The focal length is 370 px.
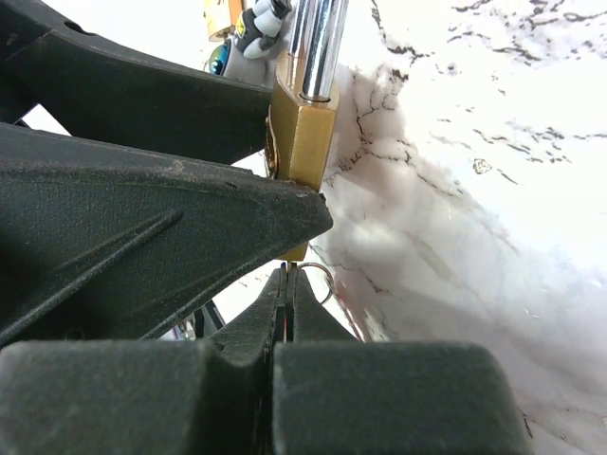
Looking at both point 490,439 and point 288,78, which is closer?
point 490,439

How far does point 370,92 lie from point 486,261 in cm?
6.3

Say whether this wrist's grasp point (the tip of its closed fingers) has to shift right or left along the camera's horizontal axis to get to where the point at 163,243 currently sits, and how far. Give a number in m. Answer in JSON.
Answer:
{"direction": "left", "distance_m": 0.027}

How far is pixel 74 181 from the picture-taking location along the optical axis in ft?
0.233

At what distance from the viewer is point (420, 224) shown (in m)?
0.113

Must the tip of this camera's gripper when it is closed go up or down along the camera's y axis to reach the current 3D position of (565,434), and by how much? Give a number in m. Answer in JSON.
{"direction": "down", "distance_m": 0.029}

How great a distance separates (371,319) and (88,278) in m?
0.098

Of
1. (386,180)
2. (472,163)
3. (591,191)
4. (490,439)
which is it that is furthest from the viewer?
(386,180)

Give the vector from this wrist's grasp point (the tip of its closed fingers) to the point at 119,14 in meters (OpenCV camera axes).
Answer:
(-0.223, -0.284, 0.303)

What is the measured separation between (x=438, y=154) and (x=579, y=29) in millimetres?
40

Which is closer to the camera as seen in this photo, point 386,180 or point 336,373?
point 336,373

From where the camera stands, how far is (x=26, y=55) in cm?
11.4

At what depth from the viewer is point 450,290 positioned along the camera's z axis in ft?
0.353

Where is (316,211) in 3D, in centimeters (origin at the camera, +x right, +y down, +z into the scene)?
(0.2, -0.4, 9.0)

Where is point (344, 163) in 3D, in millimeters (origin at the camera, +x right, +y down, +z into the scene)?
(14, -25, 138)

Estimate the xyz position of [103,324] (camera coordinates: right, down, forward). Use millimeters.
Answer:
(-53, 25, 97)

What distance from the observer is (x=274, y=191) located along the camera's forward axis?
8.5 cm

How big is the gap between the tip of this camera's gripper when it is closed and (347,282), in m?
0.023

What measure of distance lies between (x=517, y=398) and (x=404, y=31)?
0.104m

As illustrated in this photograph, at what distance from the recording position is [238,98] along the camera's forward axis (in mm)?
130

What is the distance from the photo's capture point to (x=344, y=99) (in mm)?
131

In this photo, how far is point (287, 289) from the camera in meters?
0.121

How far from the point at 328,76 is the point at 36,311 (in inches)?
3.21

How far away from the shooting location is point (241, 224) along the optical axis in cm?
8.8

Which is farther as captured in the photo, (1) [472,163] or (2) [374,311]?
(2) [374,311]

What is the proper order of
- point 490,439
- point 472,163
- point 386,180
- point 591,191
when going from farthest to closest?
point 386,180, point 472,163, point 591,191, point 490,439

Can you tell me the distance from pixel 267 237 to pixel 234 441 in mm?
50
